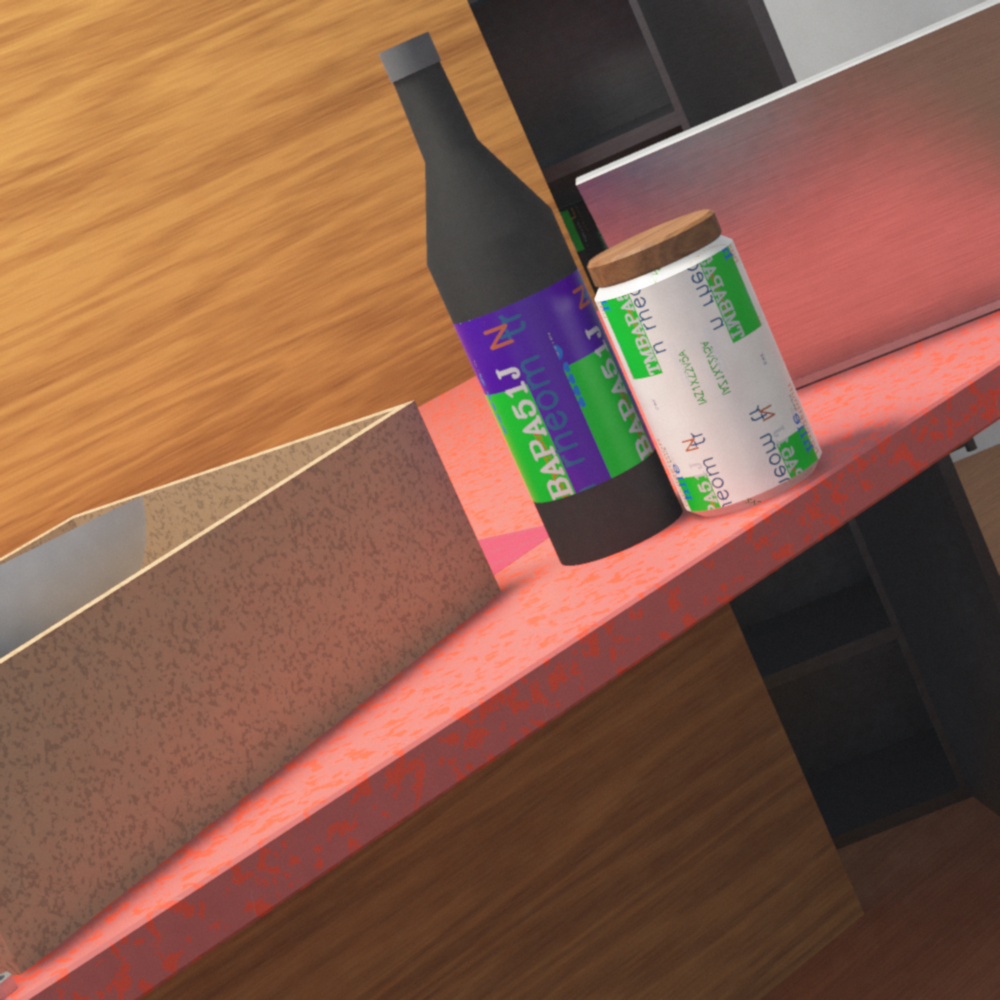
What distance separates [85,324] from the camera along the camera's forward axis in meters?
2.010

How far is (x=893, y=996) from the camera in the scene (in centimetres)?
224.6

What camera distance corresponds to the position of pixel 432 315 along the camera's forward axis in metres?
2.215

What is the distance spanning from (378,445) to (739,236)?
1.021ft

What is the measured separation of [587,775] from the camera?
2.270 metres

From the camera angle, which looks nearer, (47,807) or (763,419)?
(47,807)

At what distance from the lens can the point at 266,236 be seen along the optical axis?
2.120 meters

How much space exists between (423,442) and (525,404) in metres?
0.064

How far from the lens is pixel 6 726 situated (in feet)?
3.234

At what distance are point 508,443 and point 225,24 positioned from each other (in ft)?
3.269

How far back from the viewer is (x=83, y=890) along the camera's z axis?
3.274ft

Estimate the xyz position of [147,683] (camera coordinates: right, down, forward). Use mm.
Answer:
(-166, 87, 1053)

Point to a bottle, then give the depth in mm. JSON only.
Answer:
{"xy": [531, 331], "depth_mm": 1211}

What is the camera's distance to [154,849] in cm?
103.4

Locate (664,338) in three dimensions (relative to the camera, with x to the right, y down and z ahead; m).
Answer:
(0.087, -0.086, 1.184)

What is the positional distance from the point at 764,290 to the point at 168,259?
0.805 m

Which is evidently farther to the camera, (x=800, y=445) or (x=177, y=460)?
(x=177, y=460)

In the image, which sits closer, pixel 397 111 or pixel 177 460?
pixel 177 460
